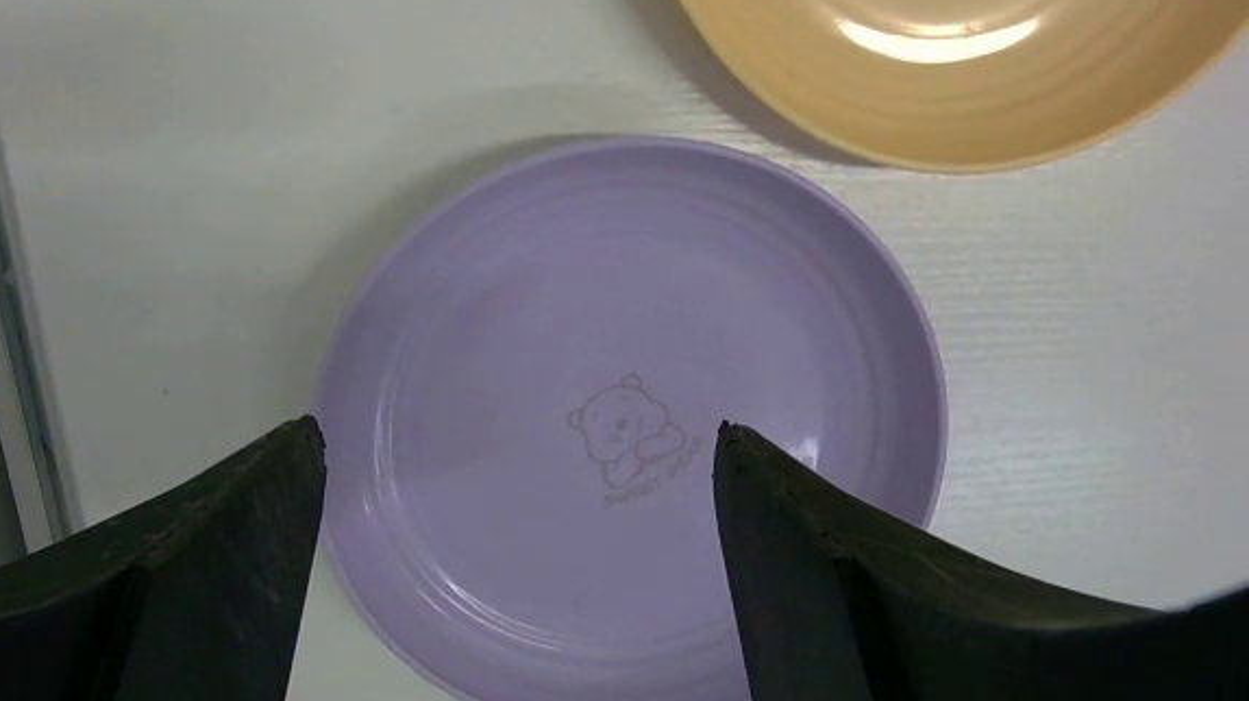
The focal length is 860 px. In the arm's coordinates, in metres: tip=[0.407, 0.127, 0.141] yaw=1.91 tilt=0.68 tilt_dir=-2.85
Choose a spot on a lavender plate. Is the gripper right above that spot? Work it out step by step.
Lavender plate: pixel (536, 369)
Where the gripper would land: (523, 320)
Error right in the image ≈ 0.004 m
Error up in the image ≈ -0.016 m
Image right, in the arm's axes = (cos(yaw), sin(yaw)) = (cos(1.91), sin(1.91)) = (-0.333, 0.943)
Image up, in the arm's axes = (-sin(yaw), cos(yaw)) = (-0.943, -0.333)
Move = error right × image right + error up × image up = 0.004 × (-0.333, 0.943) + (-0.016) × (-0.943, -0.333) = (0.014, 0.009) m
New position = tip + move = (0.407, 0.127) + (0.014, 0.009) = (0.421, 0.136) m
Length of the move = √(0.014² + 0.009²) = 0.017 m
Lined up (within 0.02 m)? 0.017 < 0.02, so yes
